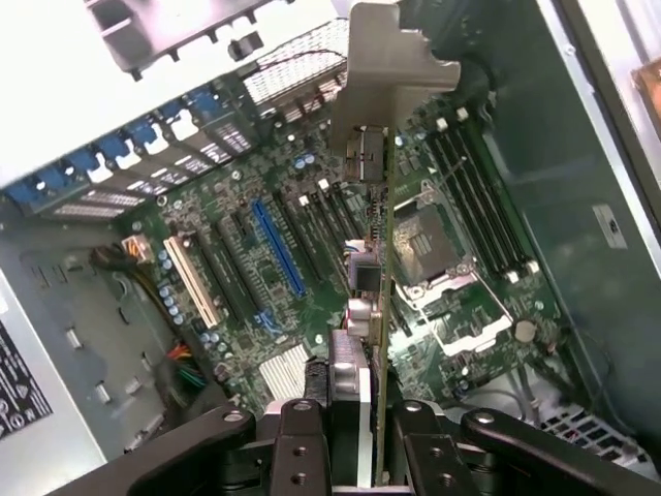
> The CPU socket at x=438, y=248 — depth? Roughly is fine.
Around 365 mm.
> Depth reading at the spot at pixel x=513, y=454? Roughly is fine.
Around 90 mm.
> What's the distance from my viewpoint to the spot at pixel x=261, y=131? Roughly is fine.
Around 346 mm.
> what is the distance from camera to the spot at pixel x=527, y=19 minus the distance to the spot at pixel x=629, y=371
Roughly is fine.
Around -84 mm.
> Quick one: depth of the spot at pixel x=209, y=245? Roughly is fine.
Around 363 mm.
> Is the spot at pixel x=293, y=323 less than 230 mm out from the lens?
No.
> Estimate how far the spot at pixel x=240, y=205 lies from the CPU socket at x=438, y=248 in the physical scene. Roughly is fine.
Around 181 mm.
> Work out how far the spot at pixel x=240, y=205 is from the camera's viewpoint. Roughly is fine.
Around 360 mm.
